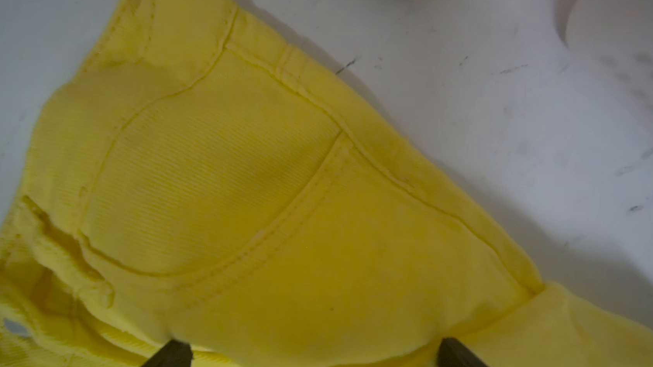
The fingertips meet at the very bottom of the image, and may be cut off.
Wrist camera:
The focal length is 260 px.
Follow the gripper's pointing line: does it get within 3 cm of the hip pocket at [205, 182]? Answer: Nope.
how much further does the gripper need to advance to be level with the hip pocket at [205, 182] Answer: 2.7 cm.
